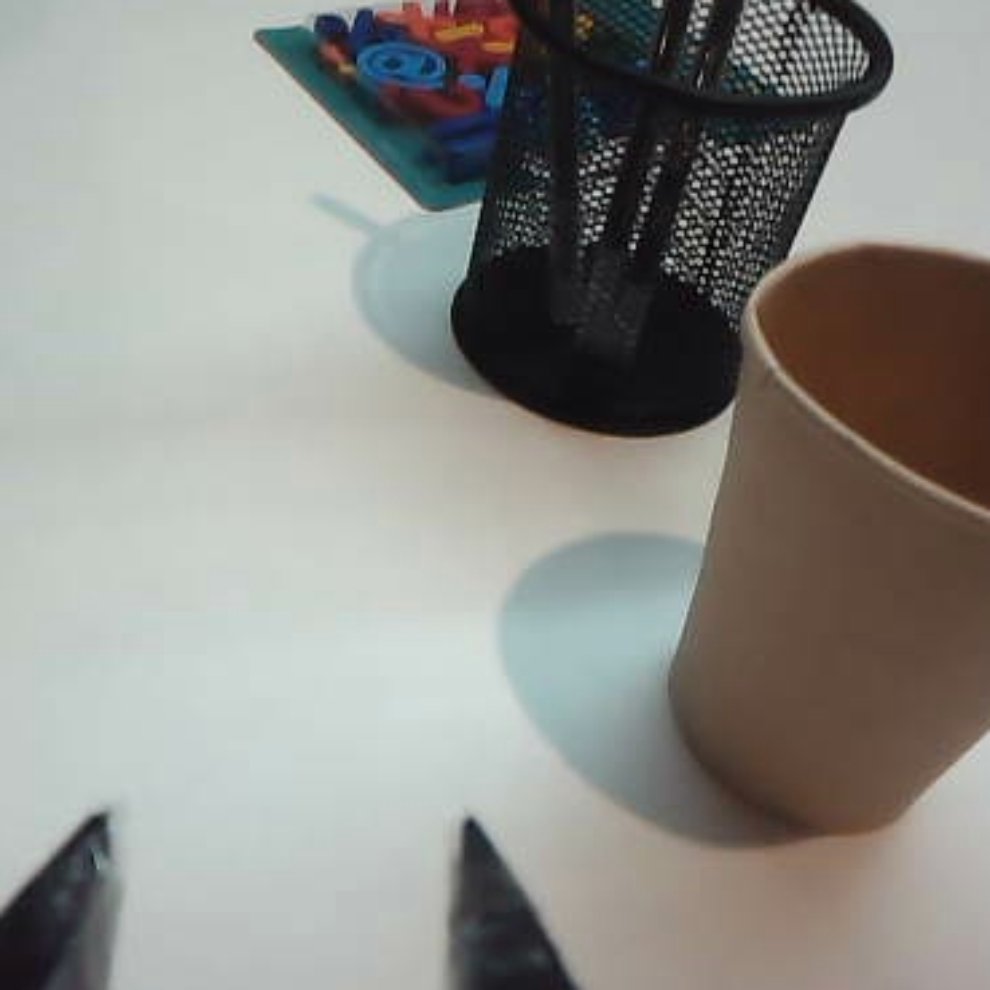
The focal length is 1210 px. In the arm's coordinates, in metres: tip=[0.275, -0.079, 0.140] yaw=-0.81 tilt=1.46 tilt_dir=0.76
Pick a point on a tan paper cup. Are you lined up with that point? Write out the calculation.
Tan paper cup: at (964, 462)
Where the gripper would land, going straight down: below the image
Offset right in the image ≈ 0.121 m
Offset up in the image ≈ 0.132 m
Image right, in the arm's axes = (cos(yaw), sin(yaw)) = (cos(-0.81), sin(-0.81)) = (0.689, -0.724)
Image up, in the arm's axes = (-sin(yaw), cos(yaw)) = (0.724, 0.689)
Move = offset right × image right + offset up × image up = 0.121 × (0.689, -0.724) + 0.132 × (0.724, 0.689) = (0.179, 0.003) m
Target = tip + move = (0.275, -0.079) + (0.179, 0.003) = (0.454, -0.076) m
Distance to move = √(0.179² + 0.003²) = 0.179 m
Lined up (within 0.02 m)? 0.179 ≥ 0.02, so no
